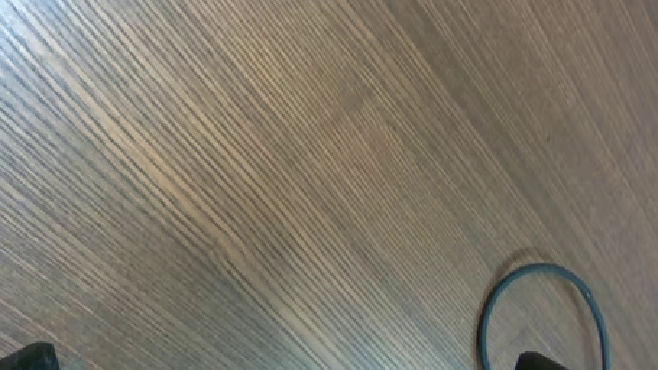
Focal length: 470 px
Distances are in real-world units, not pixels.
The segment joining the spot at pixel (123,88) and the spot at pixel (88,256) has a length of 63 mm.
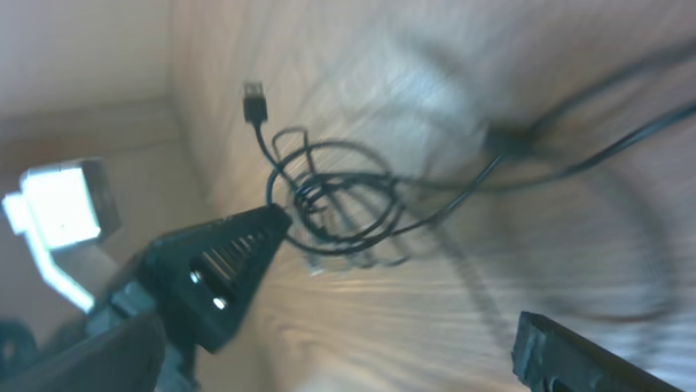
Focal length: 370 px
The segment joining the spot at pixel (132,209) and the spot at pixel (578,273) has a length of 853 mm.
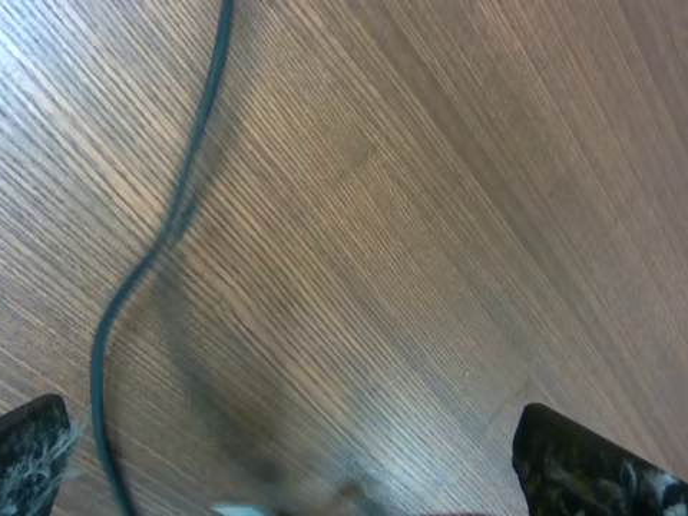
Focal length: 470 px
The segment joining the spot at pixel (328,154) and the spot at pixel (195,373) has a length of 108 mm.
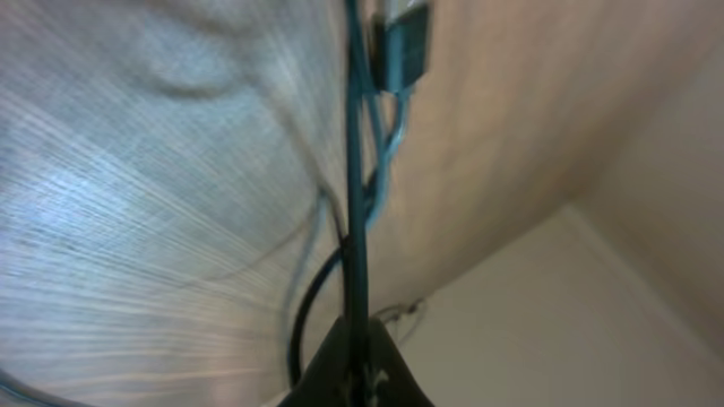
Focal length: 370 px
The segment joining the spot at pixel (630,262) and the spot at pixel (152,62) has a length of 880 mm.
